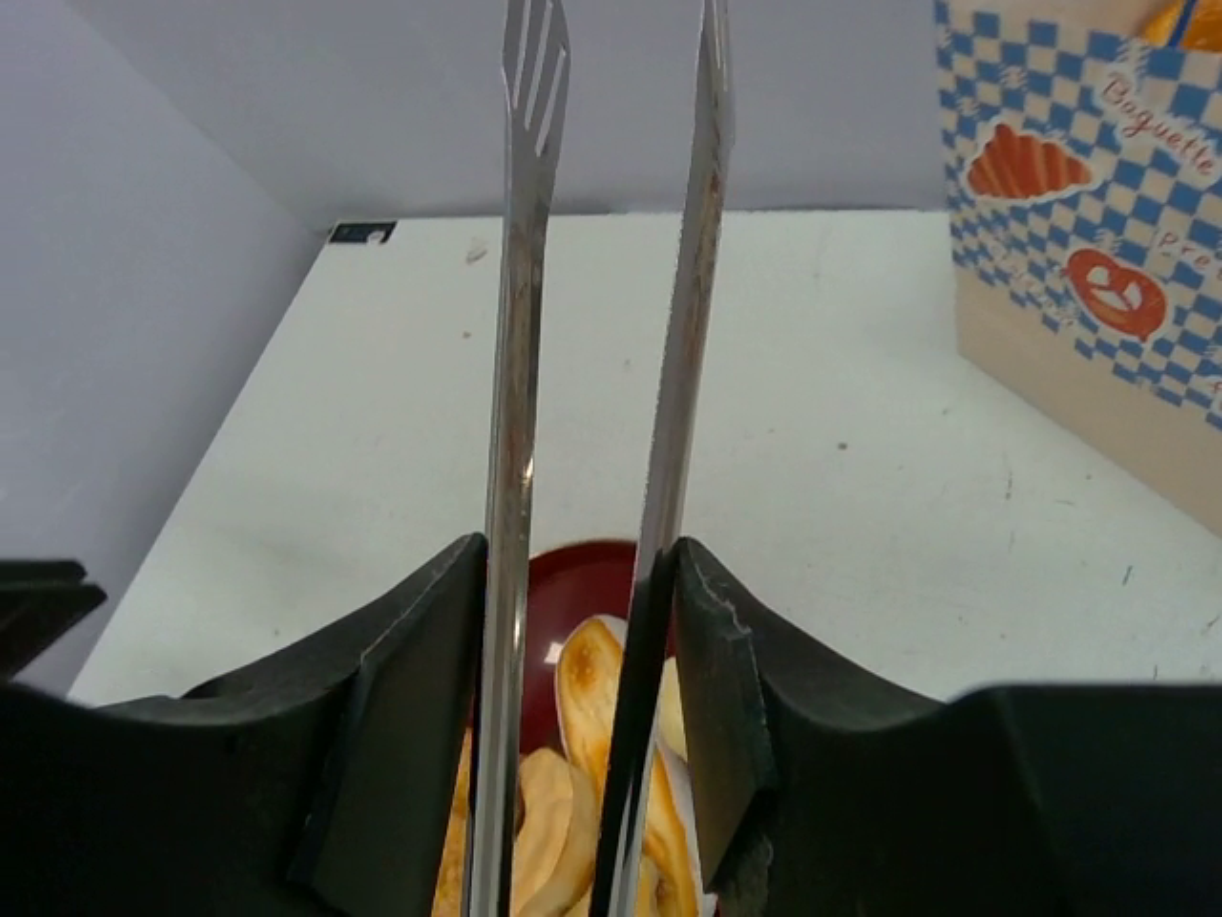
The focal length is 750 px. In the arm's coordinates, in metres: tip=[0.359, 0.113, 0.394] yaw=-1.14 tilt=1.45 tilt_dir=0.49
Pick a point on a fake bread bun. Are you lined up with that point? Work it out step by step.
Fake bread bun: at (592, 658)
Where the gripper would land if lowered vertically: (857, 798)
Offset right in the image: about -0.151 m
Offset up in the image: about 0.087 m
Image right, in the arm's axes = (cos(yaw), sin(yaw)) = (cos(-1.14), sin(-1.14)) = (0.418, -0.909)
Image up, in the arm's axes = (-sin(yaw), cos(yaw)) = (0.909, 0.418)
Move = offset right * image right + offset up * image up = -0.151 * (0.418, -0.909) + 0.087 * (0.909, 0.418) = (0.016, 0.174) m
New position = tip + move = (0.359, 0.113) + (0.016, 0.174) = (0.375, 0.287) m
Length of the move = sqrt(0.016^2 + 0.174^2) = 0.175 m
Lined up (within 0.02 m)? 0.175 >= 0.02, so no
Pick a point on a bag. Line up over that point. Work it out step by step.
Bag: at (1079, 128)
Where the gripper would land if lowered vertically: (857, 798)
Offset right in the image: about 0.161 m
Offset up in the image: about 0.220 m
Image right, in the arm's axes = (cos(yaw), sin(yaw)) = (cos(-1.14), sin(-1.14)) = (0.418, -0.909)
Image up, in the arm's axes = (-sin(yaw), cos(yaw)) = (0.909, 0.418)
Move = offset right * image right + offset up * image up = 0.161 * (0.418, -0.909) + 0.220 * (0.909, 0.418) = (0.267, -0.054) m
New position = tip + move = (0.359, 0.113) + (0.267, -0.054) = (0.626, 0.059) m
Length of the move = sqrt(0.267^2 + (-0.054)^2) = 0.272 m
Lined up before the move (within 0.02 m)? 0.272 >= 0.02, so no
